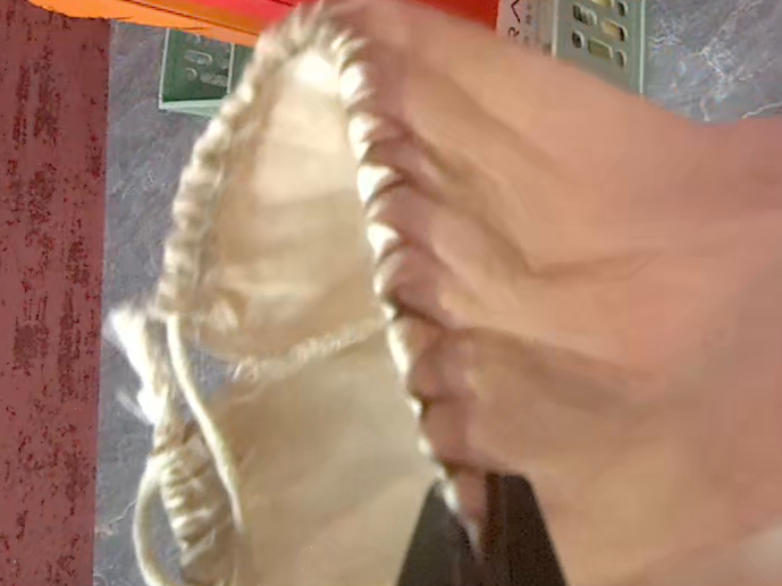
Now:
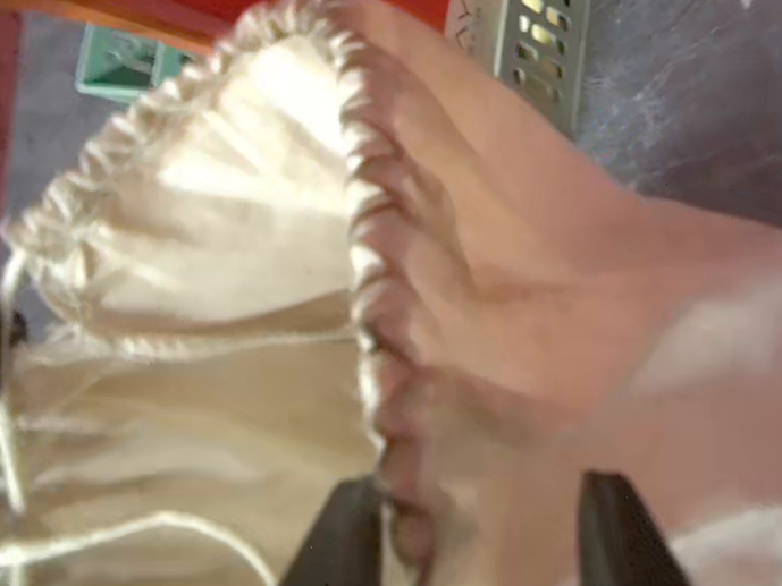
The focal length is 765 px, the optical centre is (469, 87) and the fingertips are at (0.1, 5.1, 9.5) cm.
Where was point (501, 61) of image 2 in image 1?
[558, 29]
